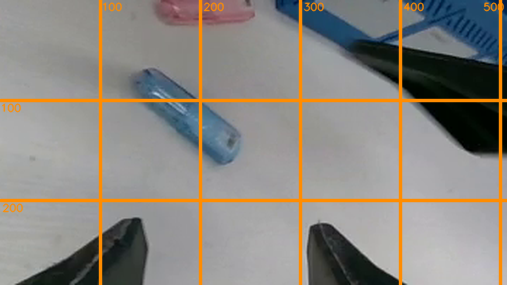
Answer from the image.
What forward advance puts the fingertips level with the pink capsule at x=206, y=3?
25.1 centimetres.
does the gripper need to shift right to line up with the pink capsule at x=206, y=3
No.
